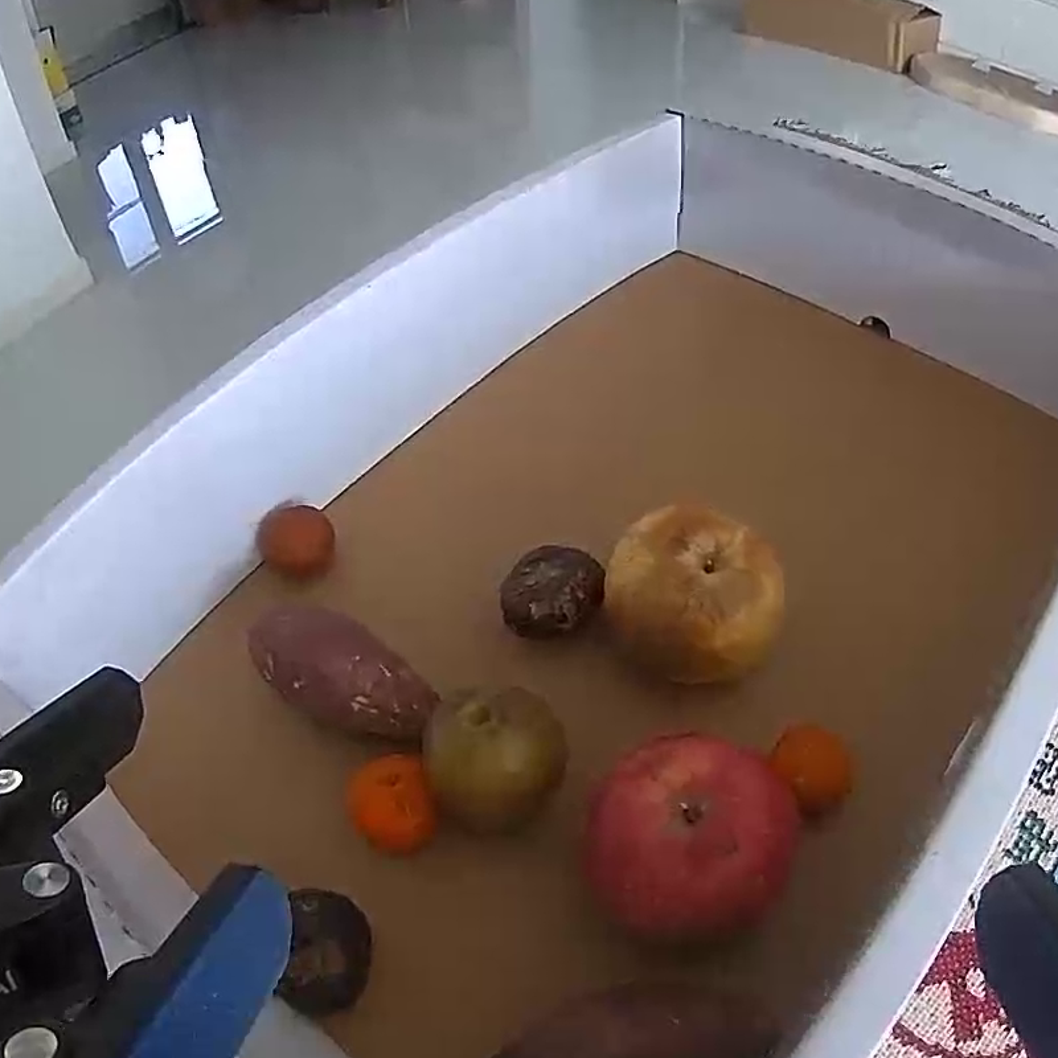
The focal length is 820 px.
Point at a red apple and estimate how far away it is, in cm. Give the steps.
Position in the image: (692, 835)
Edge pixels: (666, 942), (714, 737)
Size in pixels = √((714 − 666)² + (942 − 737)²) = 211 px
Physical size ≈ 6.0 cm
Depth = focal length × physical size ÷ size in pixels = 820 × 6.0 ÷ 211 = 23.3 cm
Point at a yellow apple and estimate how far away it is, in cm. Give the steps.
Position in the image: (696, 591)
Edge pixels: (694, 504), (694, 685)
Size in pixels = 685 − 504 = 181 px
Physical size ≈ 6.4 cm
Depth = focal length × physical size ÷ size in pixels = 820 × 6.4 ÷ 181 = 29.0 cm
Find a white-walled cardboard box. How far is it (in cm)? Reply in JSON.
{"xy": [483, 229], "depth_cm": 33.4}
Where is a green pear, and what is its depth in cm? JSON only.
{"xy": [493, 758], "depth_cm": 24.9}
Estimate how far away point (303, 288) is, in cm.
142.9
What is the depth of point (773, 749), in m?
0.276
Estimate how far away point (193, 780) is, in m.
0.284
